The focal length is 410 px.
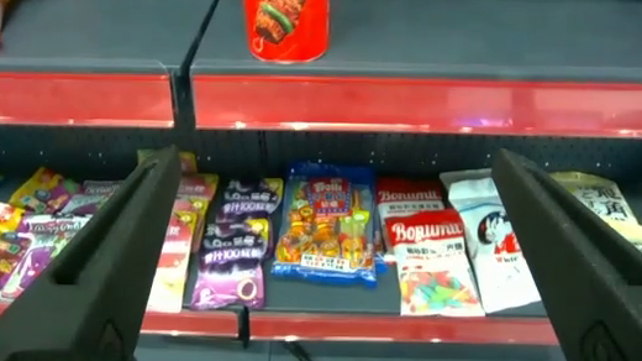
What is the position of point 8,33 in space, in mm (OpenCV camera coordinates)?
(-275, -129, 352)

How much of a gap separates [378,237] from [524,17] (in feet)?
1.312

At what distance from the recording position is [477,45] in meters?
0.343

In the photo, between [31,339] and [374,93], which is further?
[374,93]

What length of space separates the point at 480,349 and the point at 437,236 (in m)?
0.475

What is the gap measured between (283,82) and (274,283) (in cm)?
40.6

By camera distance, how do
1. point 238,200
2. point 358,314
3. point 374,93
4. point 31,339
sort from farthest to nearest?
point 238,200 → point 358,314 → point 374,93 → point 31,339

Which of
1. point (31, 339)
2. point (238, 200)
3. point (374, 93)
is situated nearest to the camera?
point (31, 339)

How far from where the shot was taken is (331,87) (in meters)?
0.306

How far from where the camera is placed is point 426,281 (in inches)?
24.97

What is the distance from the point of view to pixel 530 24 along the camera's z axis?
375mm

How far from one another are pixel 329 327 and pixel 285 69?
0.435 m

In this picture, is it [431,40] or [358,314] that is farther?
[358,314]

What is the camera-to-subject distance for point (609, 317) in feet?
0.269

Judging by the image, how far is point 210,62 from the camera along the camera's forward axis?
315 millimetres

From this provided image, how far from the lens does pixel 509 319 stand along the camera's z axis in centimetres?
62.0

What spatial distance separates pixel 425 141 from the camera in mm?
769

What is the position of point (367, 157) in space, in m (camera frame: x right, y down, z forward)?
(0.087, -0.042, 0.778)

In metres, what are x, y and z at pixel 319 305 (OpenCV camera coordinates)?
(-0.003, 0.189, 0.615)

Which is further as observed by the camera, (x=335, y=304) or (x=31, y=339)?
(x=335, y=304)

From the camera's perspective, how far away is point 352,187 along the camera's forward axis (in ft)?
2.412

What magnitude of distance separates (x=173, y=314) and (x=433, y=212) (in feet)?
1.467

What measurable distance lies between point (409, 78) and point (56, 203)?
0.706 metres
